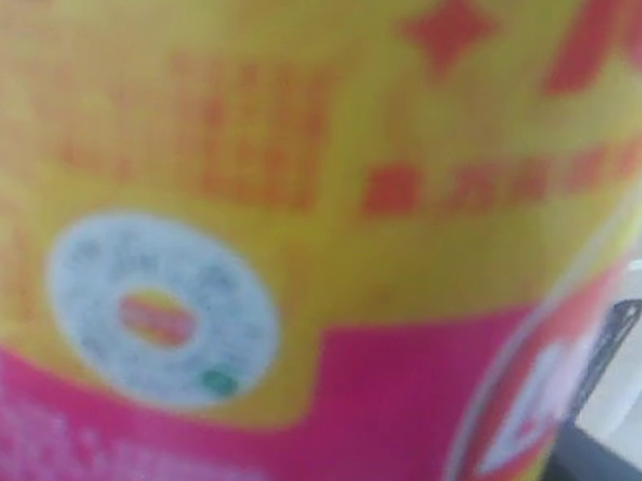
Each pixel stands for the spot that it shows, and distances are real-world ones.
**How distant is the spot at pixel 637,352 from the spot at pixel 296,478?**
8.1in

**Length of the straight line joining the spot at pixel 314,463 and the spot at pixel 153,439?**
0.5in

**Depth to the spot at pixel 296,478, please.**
2.4in

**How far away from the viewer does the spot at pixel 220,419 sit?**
2.3in

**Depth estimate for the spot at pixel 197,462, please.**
2.4in

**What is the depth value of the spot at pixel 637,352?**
9.6in

